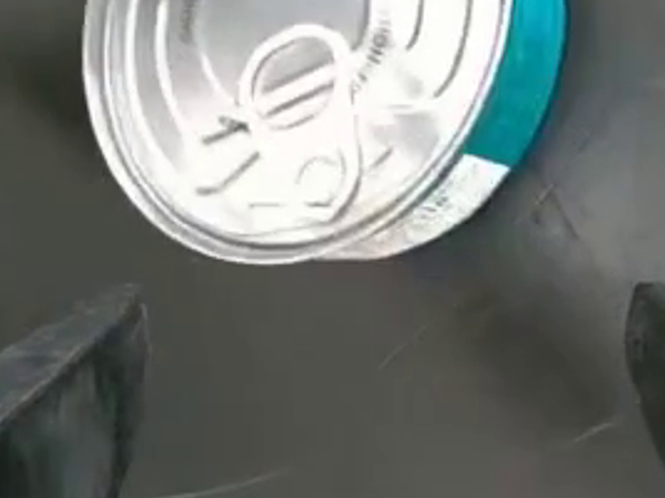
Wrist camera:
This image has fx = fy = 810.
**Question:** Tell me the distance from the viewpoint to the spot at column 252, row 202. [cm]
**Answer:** around 13.2 cm

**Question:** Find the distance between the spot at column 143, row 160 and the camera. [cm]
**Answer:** around 14.4 cm

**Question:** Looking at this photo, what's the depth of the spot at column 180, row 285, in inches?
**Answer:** around 7.3 in

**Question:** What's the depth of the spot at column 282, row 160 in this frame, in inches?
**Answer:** around 5.1 in

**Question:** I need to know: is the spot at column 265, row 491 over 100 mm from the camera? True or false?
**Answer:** true

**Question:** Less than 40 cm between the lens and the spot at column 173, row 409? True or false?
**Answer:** true

